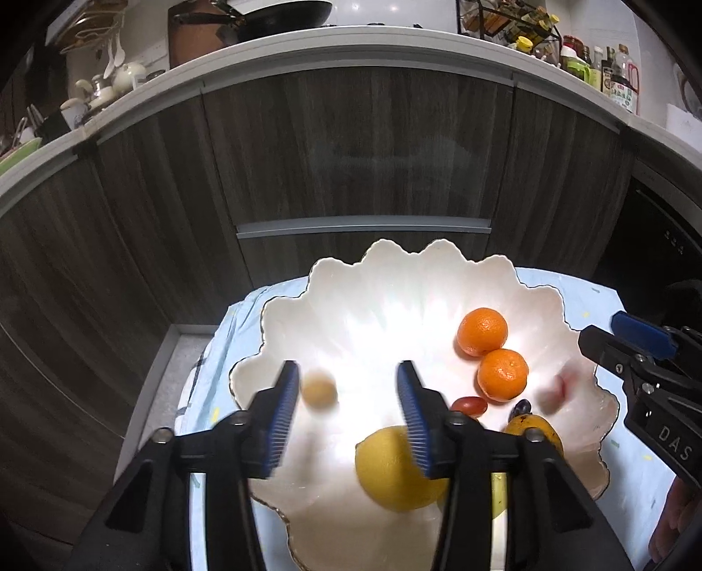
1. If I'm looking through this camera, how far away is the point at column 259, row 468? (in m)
Estimated at 0.063 m.
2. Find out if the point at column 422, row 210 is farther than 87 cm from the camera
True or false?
false
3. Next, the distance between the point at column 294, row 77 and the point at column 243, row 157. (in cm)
They're about 18.5 cm apart.
